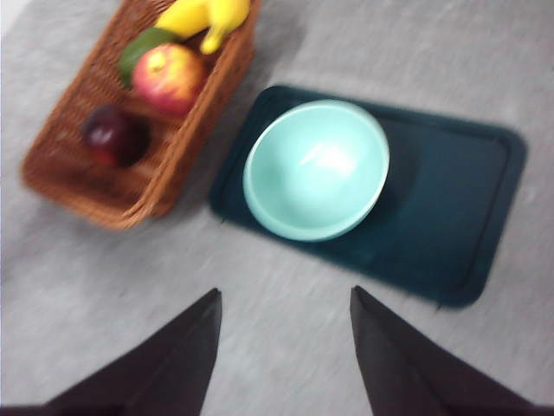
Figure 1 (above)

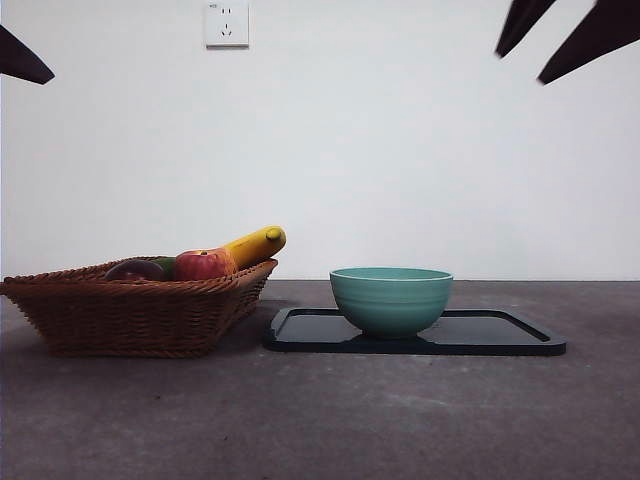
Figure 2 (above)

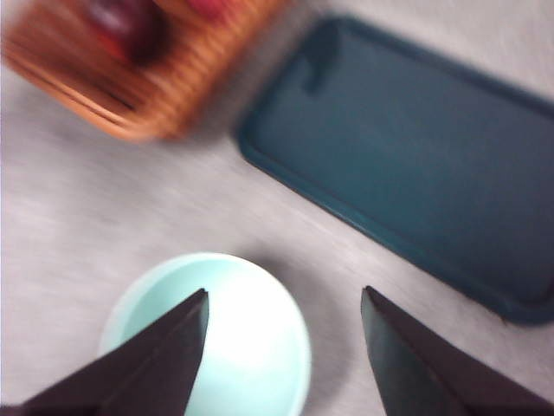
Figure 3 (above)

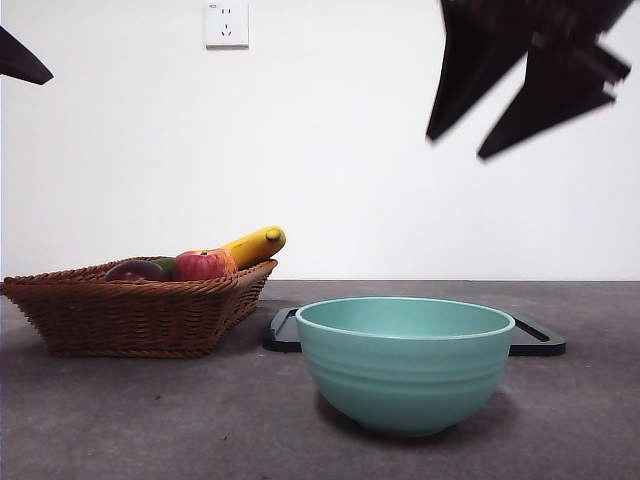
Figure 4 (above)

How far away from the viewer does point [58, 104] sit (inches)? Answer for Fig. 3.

14.9 inches

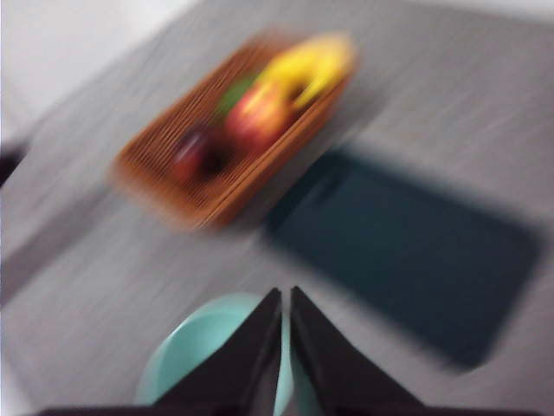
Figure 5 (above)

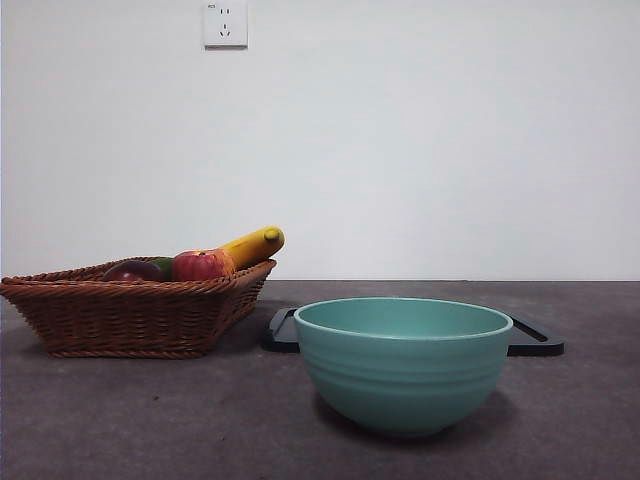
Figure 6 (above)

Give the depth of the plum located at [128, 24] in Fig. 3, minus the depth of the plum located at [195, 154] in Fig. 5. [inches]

-6.4 inches

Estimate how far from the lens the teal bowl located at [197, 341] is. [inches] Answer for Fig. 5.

14.1 inches

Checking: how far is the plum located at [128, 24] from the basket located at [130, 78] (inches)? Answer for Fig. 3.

2.2 inches

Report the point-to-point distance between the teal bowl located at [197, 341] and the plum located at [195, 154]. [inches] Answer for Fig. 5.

8.9 inches

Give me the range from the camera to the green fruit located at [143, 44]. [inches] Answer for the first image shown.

17.0 inches

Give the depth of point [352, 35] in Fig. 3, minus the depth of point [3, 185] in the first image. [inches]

-6.8 inches

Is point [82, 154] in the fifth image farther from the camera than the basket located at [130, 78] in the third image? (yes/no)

Yes

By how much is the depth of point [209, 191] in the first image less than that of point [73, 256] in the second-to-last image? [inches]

3.2 inches

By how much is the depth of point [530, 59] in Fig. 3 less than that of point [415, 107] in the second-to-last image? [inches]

8.5 inches

